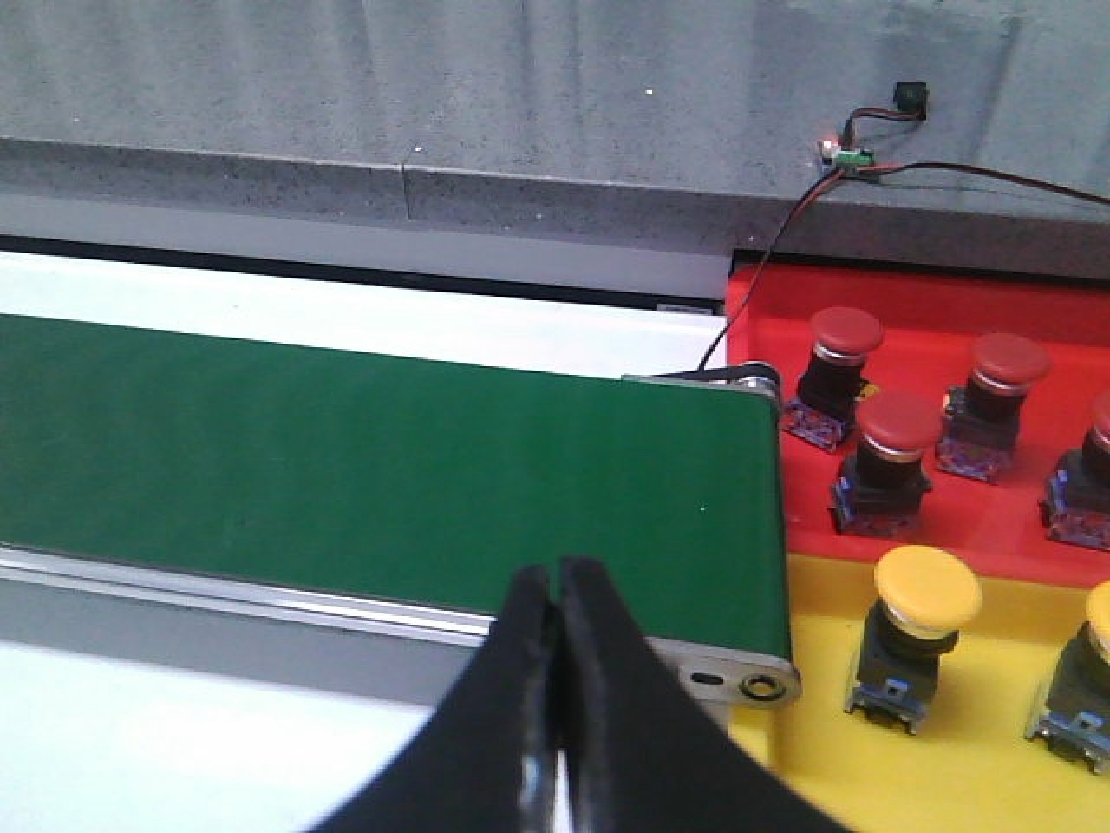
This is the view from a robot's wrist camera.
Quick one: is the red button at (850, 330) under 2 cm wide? No
